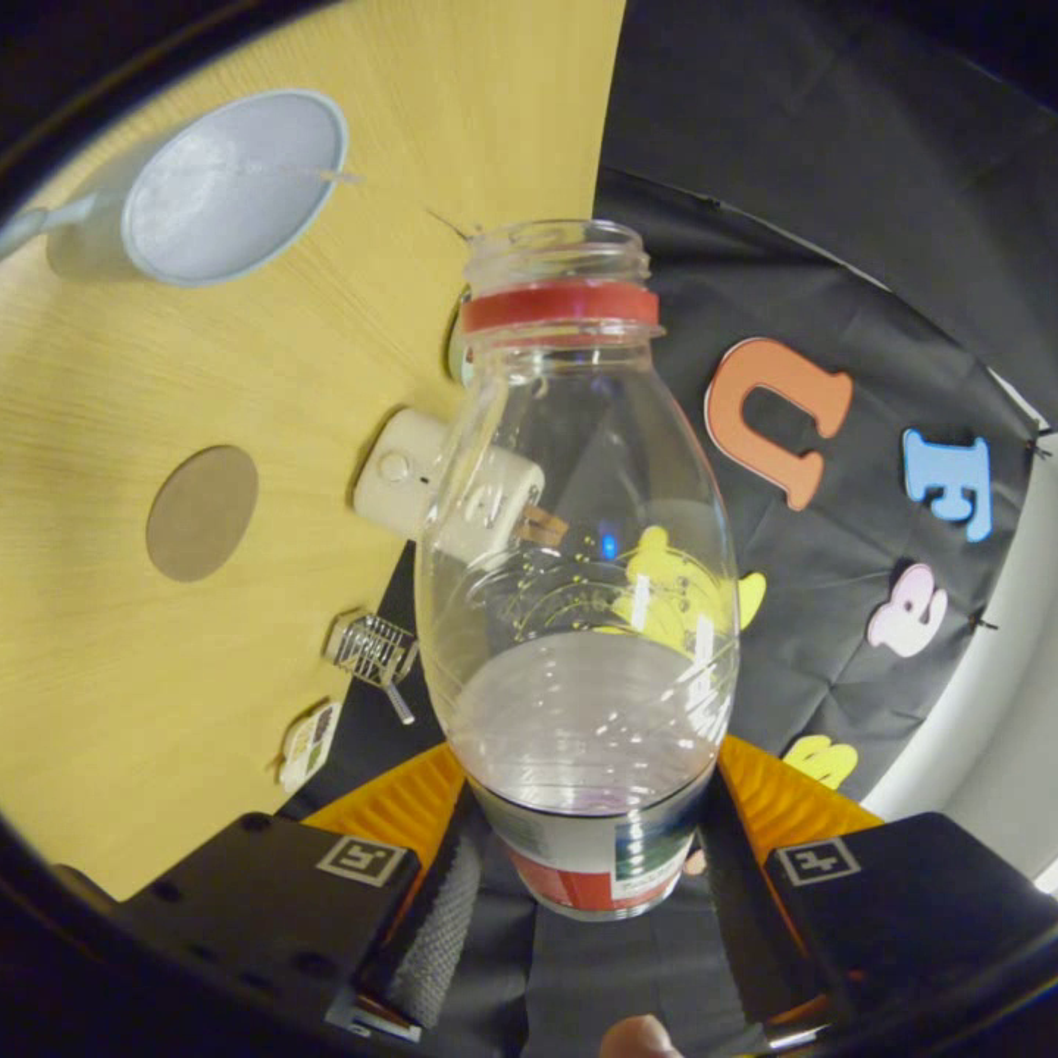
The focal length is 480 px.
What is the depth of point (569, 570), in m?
0.077
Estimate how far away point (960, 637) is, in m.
1.046
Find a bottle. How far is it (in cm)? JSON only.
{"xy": [575, 556], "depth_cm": 7.7}
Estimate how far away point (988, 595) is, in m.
1.055
